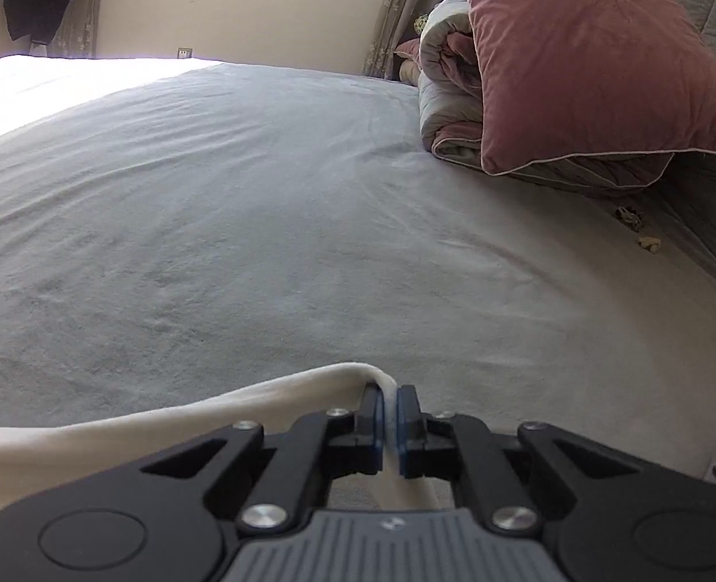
1. Range to the point at <610, 98>? Spell it out.
forty-two centimetres
2. Compared with the point at <387, 351>, is the point at <586, 301> farther from the camera? True or false?
true
3. Which is closer: the point at <150, 344>, the point at <514, 104>?
the point at <150, 344>
4. Tell me the depth offset from the point at <108, 137> to the point at <95, 85>. Spell it out.
twenty-four centimetres
5. Give an estimate of the distance between the point at <150, 344> and the point at <610, 98>. Spell it out.
fifty-five centimetres
